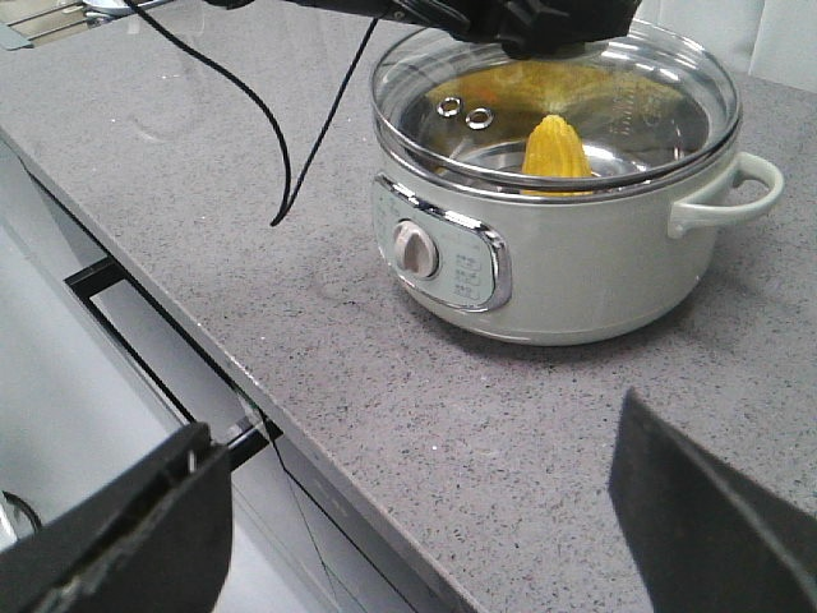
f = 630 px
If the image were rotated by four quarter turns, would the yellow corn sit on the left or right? right
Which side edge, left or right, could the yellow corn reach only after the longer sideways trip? left
